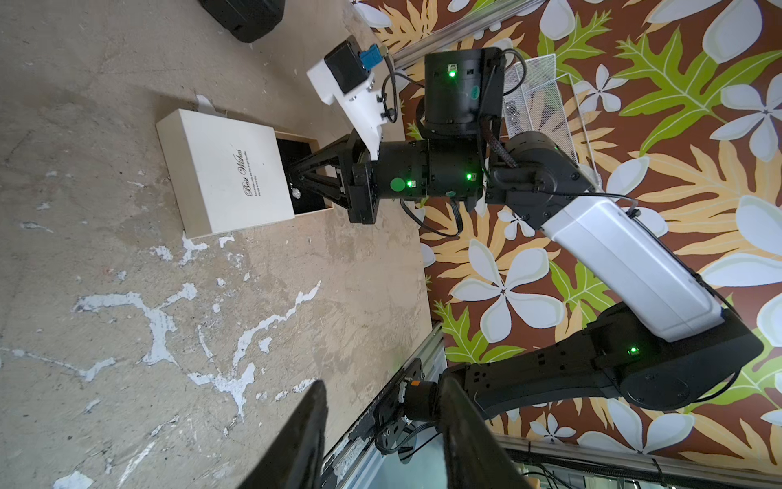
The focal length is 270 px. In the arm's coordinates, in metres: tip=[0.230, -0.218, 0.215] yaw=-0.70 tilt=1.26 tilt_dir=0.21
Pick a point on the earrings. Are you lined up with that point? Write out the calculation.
Earrings: pixel (296, 194)
Where the gripper would land if it went straight down: (118, 378)
Gap right in the image ≈ 0.103 m
Gap up in the image ≈ 0.181 m
Image right, in the arm's axes = (cos(yaw), sin(yaw)) = (cos(-0.70), sin(-0.70)) = (0.765, -0.644)
Image up, in the arm's axes = (-sin(yaw), cos(yaw)) = (0.644, 0.765)
Move = gap right × image right + gap up × image up = 0.103 × (0.765, -0.644) + 0.181 × (0.644, 0.765) = (0.195, 0.072) m
Goal = tip + move = (0.230, -0.218) + (0.195, 0.072) = (0.425, -0.146) m
Length of the move = √(0.195² + 0.072²) = 0.208 m
Lined up (within 0.02 m)? 0.208 ≥ 0.02, so no
